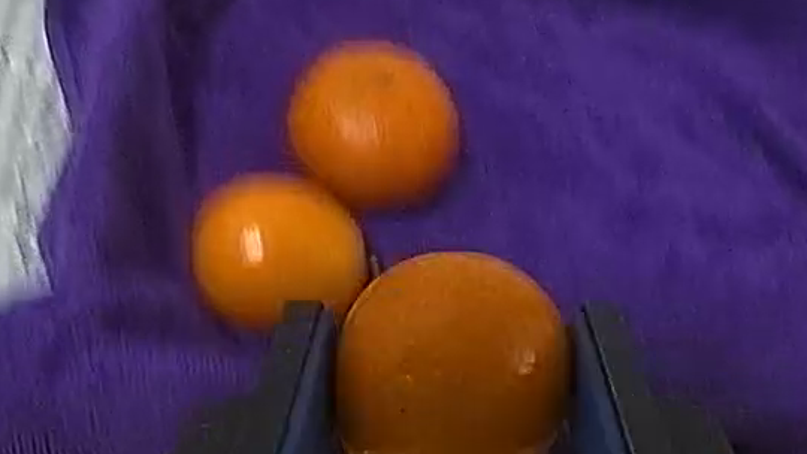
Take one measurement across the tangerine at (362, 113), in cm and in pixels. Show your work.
True size: about 4.3 cm
Opposite edges: (312, 63), (438, 189)
Size in the image = sqrt((438 - 312)^2 + (189 - 63)^2) = 178 px
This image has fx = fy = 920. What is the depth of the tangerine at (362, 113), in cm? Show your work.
Depth = focal length * true size / size in the image = 920 * 4.3 / 178 = 22.2 cm
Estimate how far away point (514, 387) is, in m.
0.108
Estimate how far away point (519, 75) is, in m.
0.296
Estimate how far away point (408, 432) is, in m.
0.107
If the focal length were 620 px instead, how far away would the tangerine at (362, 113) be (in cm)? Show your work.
Depth = focal length * true size / size in the image = 620 * 4.3 / 178 = 15.0 cm
